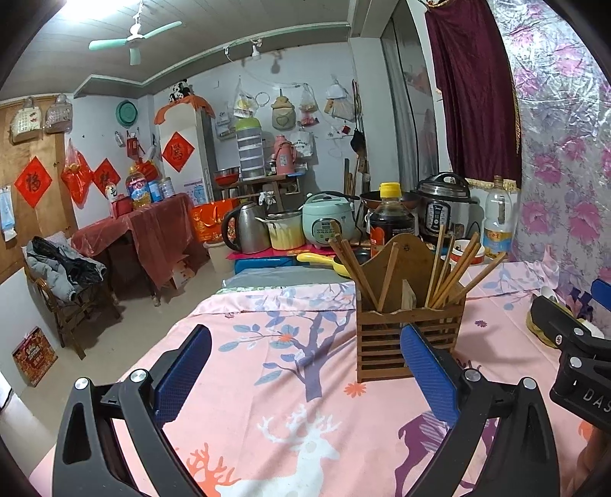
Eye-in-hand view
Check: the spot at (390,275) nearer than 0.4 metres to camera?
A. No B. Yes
B

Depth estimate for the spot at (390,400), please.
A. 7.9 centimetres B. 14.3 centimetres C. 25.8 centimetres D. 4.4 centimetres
C

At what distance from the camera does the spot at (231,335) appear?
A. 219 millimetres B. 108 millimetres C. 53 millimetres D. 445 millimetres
D

